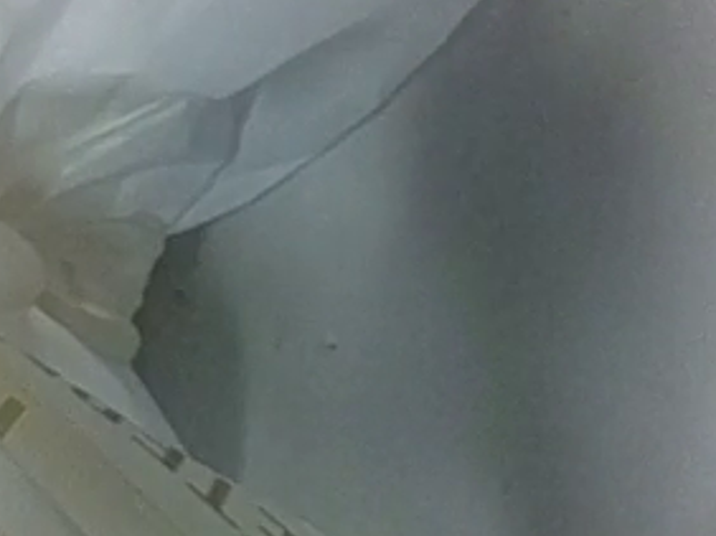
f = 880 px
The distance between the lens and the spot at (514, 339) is 144 millimeters.
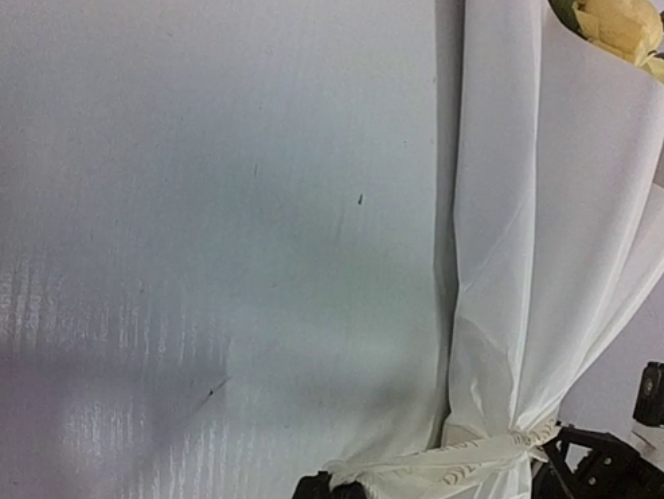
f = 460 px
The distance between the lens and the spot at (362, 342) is 161 millimeters.
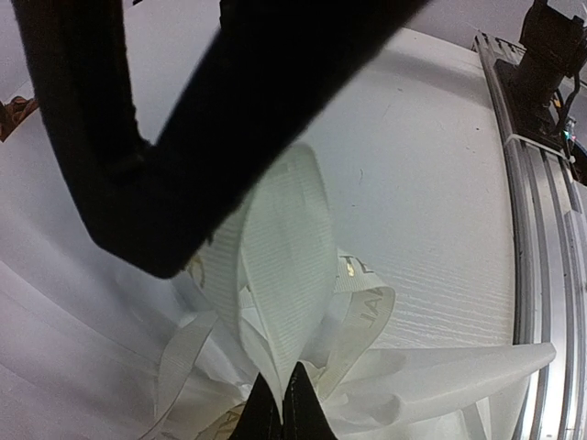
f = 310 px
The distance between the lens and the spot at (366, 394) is 125 millimeters.
